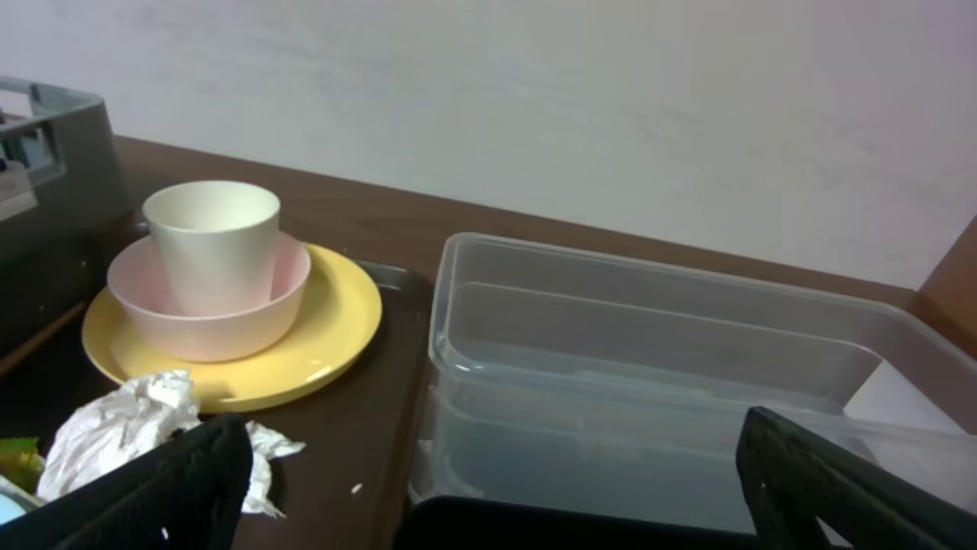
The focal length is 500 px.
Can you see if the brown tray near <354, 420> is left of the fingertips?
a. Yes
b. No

a. Yes

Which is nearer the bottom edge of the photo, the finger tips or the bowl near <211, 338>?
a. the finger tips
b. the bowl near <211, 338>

a. the finger tips

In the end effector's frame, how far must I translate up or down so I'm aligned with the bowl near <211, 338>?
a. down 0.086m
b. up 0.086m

a. down 0.086m

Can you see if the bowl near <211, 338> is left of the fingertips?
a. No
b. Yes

b. Yes

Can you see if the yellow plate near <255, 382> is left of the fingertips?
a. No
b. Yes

b. Yes

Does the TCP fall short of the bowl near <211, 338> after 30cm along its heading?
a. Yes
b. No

b. No

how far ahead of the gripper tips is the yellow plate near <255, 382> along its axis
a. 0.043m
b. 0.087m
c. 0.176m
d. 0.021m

c. 0.176m

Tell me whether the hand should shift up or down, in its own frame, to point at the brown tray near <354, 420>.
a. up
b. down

b. down

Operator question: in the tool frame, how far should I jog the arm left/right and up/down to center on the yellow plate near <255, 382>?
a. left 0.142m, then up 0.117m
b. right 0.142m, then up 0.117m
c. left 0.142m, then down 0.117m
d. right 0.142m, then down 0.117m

c. left 0.142m, then down 0.117m

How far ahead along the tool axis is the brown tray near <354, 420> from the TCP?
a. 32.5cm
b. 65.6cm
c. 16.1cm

c. 16.1cm

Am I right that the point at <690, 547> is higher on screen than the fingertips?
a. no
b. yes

a. no

